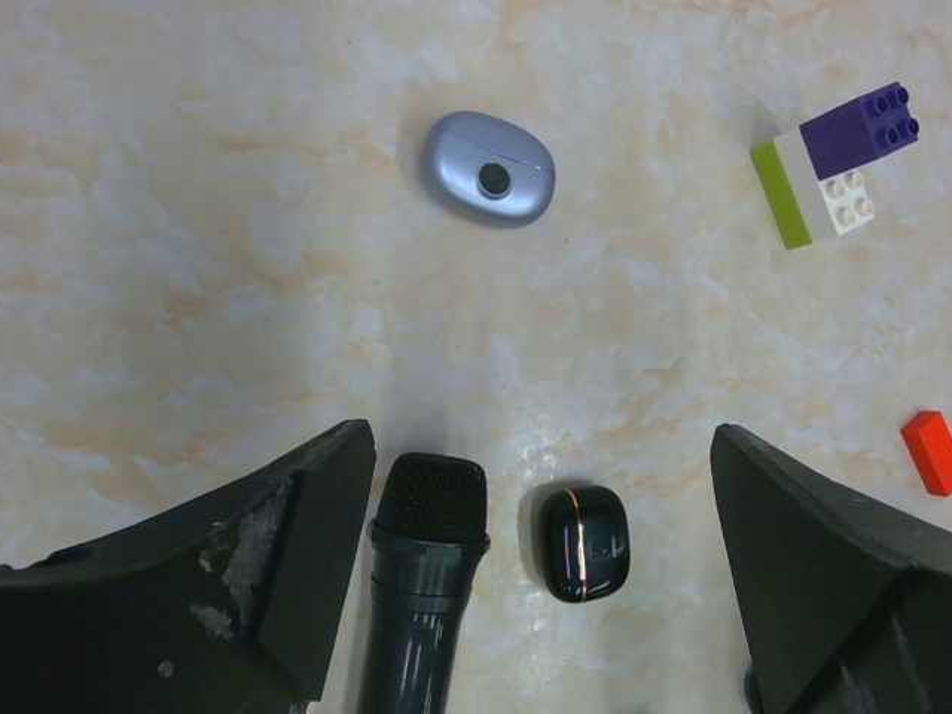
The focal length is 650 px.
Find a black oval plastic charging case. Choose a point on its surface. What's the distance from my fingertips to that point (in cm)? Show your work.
Where the fingertips would meet: pixel (537, 440), depth ≈ 14.9 cm
Black oval plastic charging case: pixel (585, 549), depth ≈ 29.5 cm
Ahead = object depth - fingertip depth = 29.5 - 14.9 = 14.6 cm
Right of the fingertips ≈ 2.2 cm
Down from the fingertips ≈ 6.9 cm
Distance = √(ahead² + right² + down²) = √(14.6² + 2.2² + 6.9²) = 16.3 cm
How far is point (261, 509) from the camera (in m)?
0.092
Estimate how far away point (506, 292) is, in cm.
31.4
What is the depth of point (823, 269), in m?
0.396
